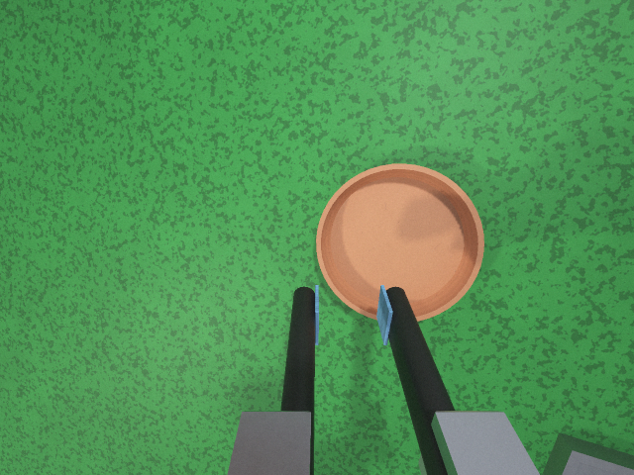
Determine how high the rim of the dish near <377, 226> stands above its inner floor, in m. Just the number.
0.015
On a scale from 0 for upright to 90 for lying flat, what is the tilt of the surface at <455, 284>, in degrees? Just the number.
17
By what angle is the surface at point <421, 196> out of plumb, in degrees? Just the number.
90
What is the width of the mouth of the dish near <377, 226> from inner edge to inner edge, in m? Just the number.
0.102
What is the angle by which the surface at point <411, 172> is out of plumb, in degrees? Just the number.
19
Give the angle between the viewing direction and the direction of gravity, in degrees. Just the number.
16
